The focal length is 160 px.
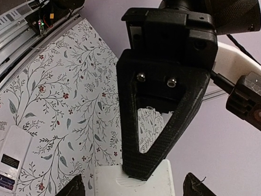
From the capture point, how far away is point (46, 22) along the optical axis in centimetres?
40.1

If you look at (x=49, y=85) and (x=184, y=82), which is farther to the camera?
(x=49, y=85)

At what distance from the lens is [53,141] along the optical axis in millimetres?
345

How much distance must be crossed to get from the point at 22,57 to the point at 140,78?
370 millimetres

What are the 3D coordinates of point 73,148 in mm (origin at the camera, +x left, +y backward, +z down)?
(149, -388, 130)

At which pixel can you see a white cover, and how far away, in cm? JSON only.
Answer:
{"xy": [135, 195], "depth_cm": 8.1}

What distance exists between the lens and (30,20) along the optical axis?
361 millimetres

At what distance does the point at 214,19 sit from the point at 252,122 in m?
0.105

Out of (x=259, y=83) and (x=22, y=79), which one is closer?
(x=259, y=83)

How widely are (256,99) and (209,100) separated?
820 millimetres

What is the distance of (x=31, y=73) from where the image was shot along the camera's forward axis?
0.347 metres

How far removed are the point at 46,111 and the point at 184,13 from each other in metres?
0.369

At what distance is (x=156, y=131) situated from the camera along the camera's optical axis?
0.819 m

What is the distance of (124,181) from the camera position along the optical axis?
86mm

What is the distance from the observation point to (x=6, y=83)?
0.284 m

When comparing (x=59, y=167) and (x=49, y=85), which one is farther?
(x=49, y=85)

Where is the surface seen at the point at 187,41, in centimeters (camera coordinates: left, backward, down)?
(-3.4, -8.8, -3.4)

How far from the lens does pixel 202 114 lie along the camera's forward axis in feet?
2.650
